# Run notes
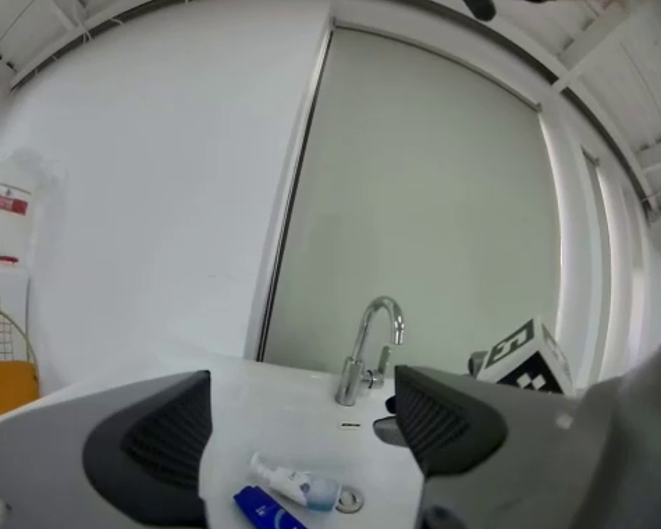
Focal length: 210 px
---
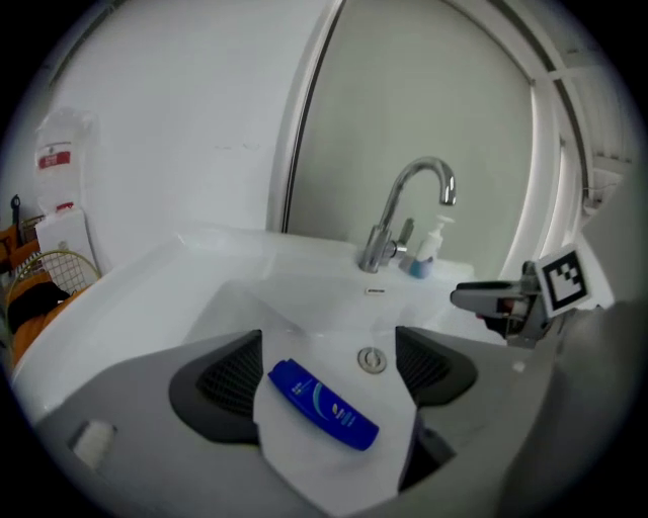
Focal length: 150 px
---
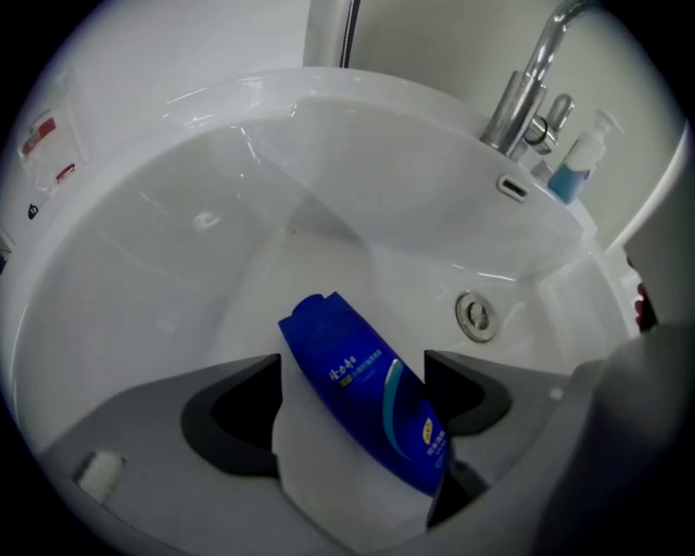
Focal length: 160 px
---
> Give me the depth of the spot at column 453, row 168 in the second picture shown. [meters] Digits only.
0.453
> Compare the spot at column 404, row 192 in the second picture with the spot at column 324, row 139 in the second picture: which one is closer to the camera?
spot at column 324, row 139 in the second picture
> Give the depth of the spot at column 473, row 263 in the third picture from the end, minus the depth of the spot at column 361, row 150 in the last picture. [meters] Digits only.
0.639
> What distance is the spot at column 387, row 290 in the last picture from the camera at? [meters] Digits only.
0.167
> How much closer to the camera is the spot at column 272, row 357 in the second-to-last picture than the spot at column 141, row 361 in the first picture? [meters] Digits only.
0.093
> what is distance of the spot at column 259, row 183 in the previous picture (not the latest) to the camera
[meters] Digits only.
0.300
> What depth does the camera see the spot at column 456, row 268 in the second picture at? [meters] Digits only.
0.459
